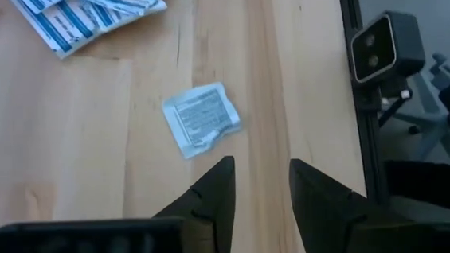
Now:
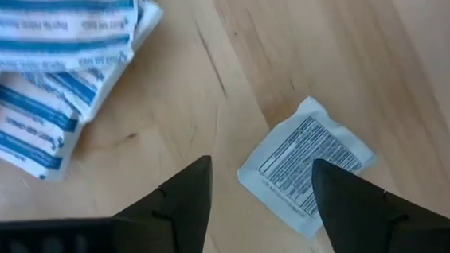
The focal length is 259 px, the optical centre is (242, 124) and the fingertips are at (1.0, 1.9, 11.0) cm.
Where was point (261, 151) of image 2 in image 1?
[181, 97]
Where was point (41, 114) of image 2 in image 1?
[75, 23]
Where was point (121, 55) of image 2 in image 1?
[137, 13]
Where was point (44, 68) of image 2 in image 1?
[94, 1]
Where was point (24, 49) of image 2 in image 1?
out of view
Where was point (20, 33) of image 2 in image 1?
out of view
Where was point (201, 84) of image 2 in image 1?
[167, 52]
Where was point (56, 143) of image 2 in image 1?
[74, 38]
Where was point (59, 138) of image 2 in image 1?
[77, 37]
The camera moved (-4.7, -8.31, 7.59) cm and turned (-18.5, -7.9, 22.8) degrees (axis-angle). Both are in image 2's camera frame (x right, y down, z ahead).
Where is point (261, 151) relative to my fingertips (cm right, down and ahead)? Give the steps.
Same point in image 1: (181, 97)
Lens distortion: small
Without the rotation = (181, 97) rotated by (18.5, 7.9, -22.8) degrees = (191, 32)
Parallax in y = 32 − 151 = -119 px
Pixels from centre = 32 − 124 = -92 px
Depth = (focal length × move down − pixels from centre × move ahead) / parallax = (259 × (-8.31) − (-92) × 7.59) / (-119) = (-2152.29 − (-698.28)) / (-119) = -1454.01 / (-119) = 12.2 cm
Right of the camera = (x − centre x) × depth / focal length = (261 − 242) × 12.2 / 259 = 0.9 cm
Down from the camera = (y − centre y) × depth / focal length = (151 − 124) × 12.2 / 259 = 1.3 cm
From the fingertips = (right, down, depth) − fingertips = (0.9, 1.3, 12.2) − (1.0, 1.9, 11.0) = (-0.1, -0.6, 1.2) cm
Between the fingers? maybe
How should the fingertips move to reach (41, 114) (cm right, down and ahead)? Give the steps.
Same point in image 1: (75, 23)
Lens distortion: small
Without the rotation = (75, 23) rotated by (18.5, 7.9, -22.8) degrees = (59, 4)
Parallax in y = 4 − 114 = -110 px
Pixels from centre = 4 − 124 = -120 px
Depth = (focal length × move down − pixels from centre × move ahead) / parallax = (259 × (-8.31) − (-120) × 7.59) / (-110) = (-2152.29 − (-910.8)) / (-110) = -1241.49 / (-110) = 11.3 cm
Right of the camera = (x − centre x) × depth / focal length = (41 − 242) × 11.3 / 259 = -8.8 cm
Down from the camera = (y − centre y) × depth / focal length = (114 − 124) × 11.3 / 259 = -0.4 cm
From the fingertips = (right, down, depth) − fingertips = (-8.8, -0.4, 11.3) − (1.0, 1.9, 11.0) = (-9.8, -2.3, 0.3) cm
Between the fingers? no
